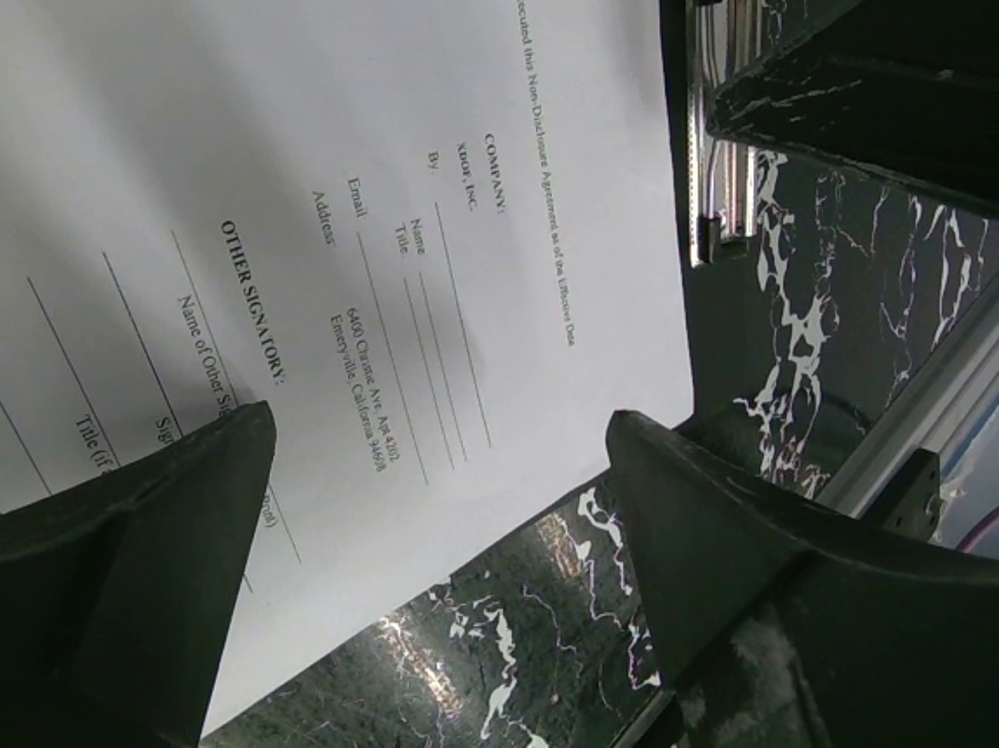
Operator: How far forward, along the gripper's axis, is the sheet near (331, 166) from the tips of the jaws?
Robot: 4.2cm
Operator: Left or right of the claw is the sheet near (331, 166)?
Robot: left
